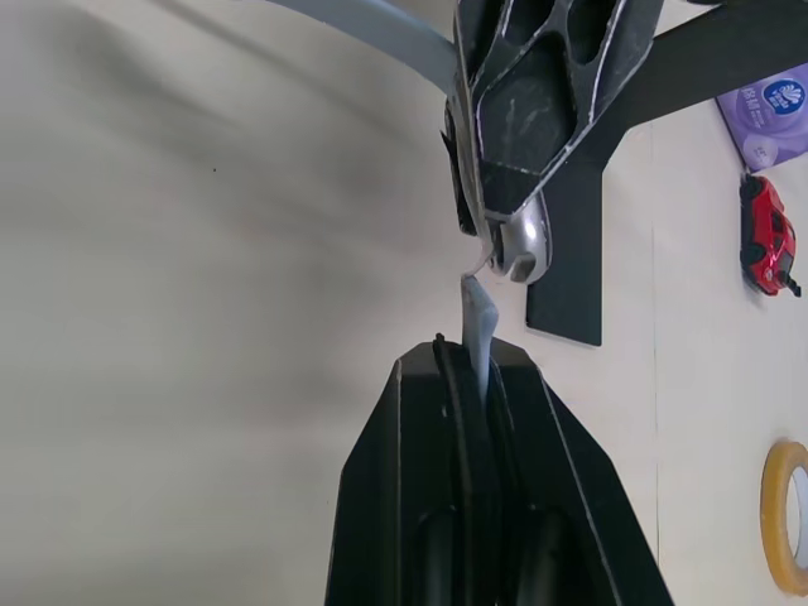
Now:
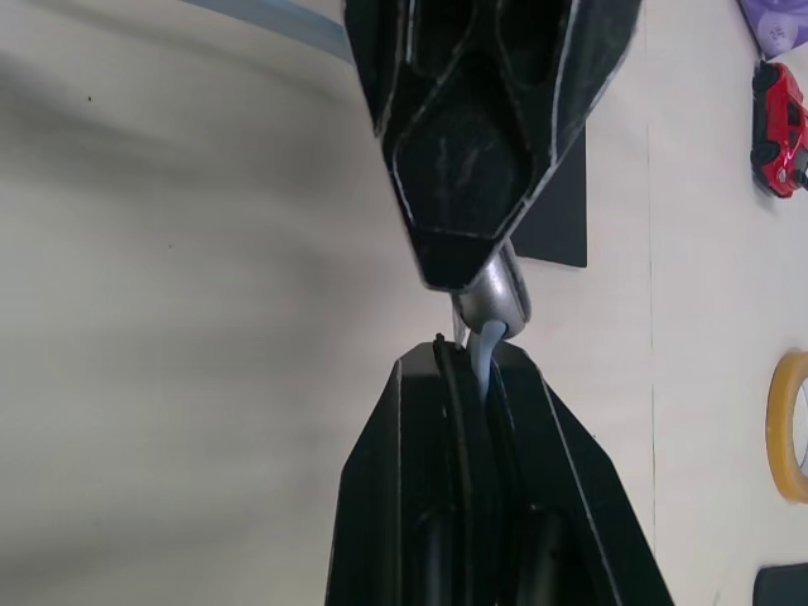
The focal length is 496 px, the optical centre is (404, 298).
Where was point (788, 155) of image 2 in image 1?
[773, 257]
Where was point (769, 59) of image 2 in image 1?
[753, 173]
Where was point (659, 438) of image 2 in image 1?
[661, 515]
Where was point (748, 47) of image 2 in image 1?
[734, 161]
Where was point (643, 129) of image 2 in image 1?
[648, 225]
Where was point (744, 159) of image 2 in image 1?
[734, 258]
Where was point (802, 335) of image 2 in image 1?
[790, 426]
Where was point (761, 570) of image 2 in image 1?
out of view
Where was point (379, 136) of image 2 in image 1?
moved
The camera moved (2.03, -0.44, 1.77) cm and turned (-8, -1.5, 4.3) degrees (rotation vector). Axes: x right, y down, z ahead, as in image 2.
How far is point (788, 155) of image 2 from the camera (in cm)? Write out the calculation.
Same point in image 1: (773, 257)
Lens distortion: small
Corrected for the turn = (773, 257) rotated by (8, 1.5, -4.3) degrees = (797, 155)
Shift in x = 797 - 788 = 9 px, too small to triangulate
Depth by eye: about 34.5 cm
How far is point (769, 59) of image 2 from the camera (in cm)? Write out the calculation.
Same point in image 1: (753, 173)
Lens distortion: small
Corrected for the turn = (753, 173) rotated by (8, 1.5, -4.3) degrees = (778, 64)
Shift in x = 778 - 769 = 9 px, too small to triangulate
Depth by eye: about 37.3 cm
